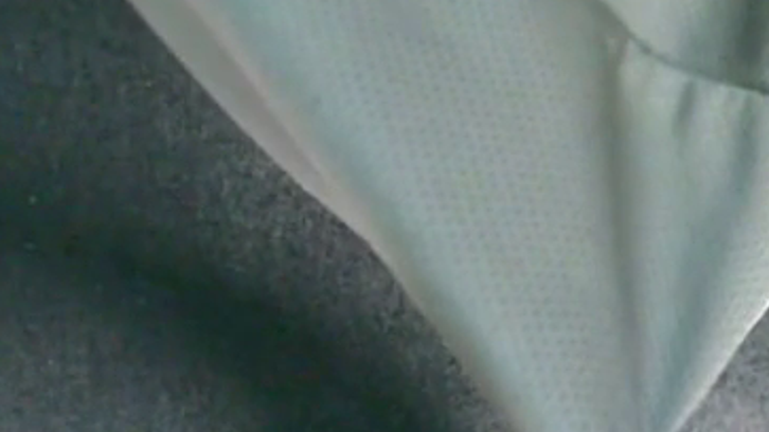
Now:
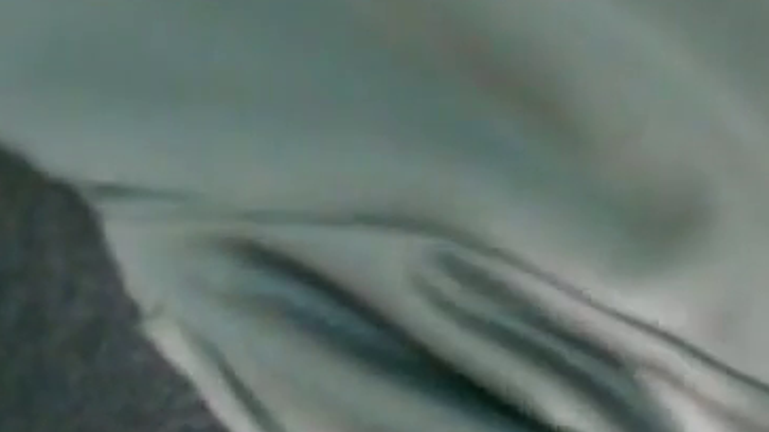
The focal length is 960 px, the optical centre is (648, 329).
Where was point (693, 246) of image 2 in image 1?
out of view
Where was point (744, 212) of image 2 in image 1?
out of view
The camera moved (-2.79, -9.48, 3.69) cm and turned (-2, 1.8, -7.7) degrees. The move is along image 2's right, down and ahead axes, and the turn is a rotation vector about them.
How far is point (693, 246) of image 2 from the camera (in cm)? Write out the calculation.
In image 1: out of view, so can't triangulate
Estimated depth: about 12.1 cm
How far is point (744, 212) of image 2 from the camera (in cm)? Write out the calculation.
In image 1: out of view, so can't triangulate
Estimated depth: about 11.9 cm
